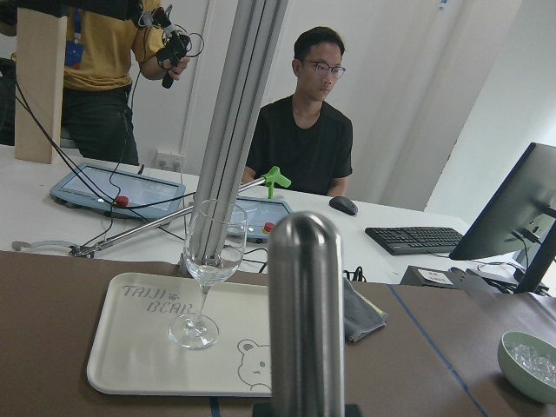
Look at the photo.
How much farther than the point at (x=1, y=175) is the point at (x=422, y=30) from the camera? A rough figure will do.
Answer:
138 centimetres
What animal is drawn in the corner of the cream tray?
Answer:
A bear
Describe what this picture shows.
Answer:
A wine glass stands on a cream tray on a brown surface, with a shiny metal cylinder in front, while a man in glasses sits at a white table behind it and another person in a yellow top stands nearby.
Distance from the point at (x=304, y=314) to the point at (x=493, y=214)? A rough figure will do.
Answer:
94 centimetres
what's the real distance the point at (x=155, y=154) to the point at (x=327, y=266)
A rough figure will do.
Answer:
258 centimetres
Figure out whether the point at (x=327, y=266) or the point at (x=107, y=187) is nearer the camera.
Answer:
the point at (x=327, y=266)
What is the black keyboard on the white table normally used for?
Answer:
Typing on a computer
